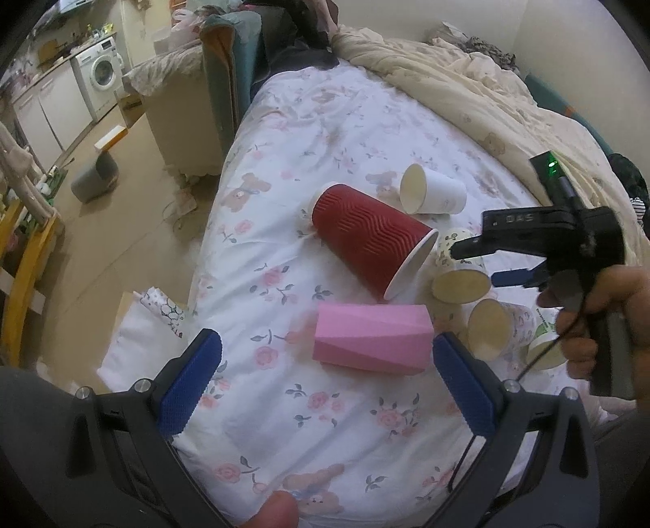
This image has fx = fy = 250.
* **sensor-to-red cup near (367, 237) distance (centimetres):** 22.9
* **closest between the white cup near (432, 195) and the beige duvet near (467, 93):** white cup
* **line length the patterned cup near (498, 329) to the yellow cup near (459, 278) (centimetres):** 7.2
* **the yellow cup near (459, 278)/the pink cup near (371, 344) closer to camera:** pink cup
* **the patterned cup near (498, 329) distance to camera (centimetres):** 21.0
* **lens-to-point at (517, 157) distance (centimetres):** 40.1
